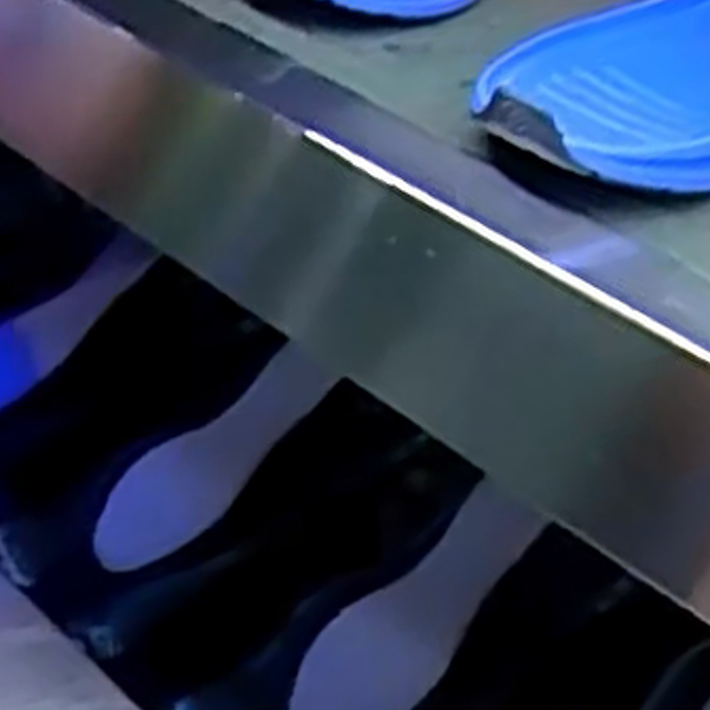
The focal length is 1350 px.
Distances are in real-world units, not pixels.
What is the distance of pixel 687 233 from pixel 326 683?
0.494 m

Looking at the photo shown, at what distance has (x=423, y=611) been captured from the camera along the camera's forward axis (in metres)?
0.907

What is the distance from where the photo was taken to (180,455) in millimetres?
988

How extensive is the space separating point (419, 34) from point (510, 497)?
1.300 ft

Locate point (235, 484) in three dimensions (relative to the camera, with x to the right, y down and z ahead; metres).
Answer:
(-0.087, 0.094, 0.977)

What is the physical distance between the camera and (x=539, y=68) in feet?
1.760

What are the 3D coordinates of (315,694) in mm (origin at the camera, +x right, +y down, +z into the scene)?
(-26, 220, 886)

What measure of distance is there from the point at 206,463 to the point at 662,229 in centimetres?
54.8

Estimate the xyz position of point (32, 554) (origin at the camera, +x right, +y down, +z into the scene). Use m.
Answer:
(-0.234, 0.145, 0.972)

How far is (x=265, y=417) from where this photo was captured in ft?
3.237

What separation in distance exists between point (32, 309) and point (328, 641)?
0.404 meters

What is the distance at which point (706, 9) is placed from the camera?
0.596 m

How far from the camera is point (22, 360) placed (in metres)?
1.094

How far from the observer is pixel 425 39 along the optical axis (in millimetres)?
601

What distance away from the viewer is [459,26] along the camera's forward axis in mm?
608

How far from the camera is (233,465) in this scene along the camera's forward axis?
3.218 feet
